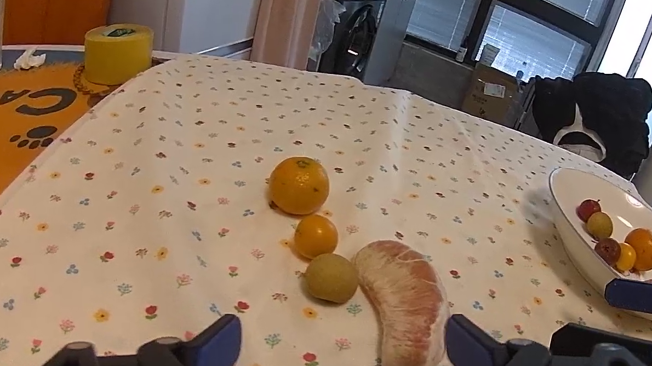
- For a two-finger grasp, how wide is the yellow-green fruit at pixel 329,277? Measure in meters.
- I'd estimate 0.027 m.
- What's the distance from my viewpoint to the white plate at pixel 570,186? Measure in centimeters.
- Roughly 36.9 cm.
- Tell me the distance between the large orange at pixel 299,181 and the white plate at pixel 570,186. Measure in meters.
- roughly 0.282 m
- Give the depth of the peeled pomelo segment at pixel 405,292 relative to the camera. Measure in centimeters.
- Its depth is about 21.5 cm.
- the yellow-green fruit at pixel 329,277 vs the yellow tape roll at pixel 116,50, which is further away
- The yellow tape roll.
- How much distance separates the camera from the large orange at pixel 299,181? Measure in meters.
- Somewhere near 0.252 m.
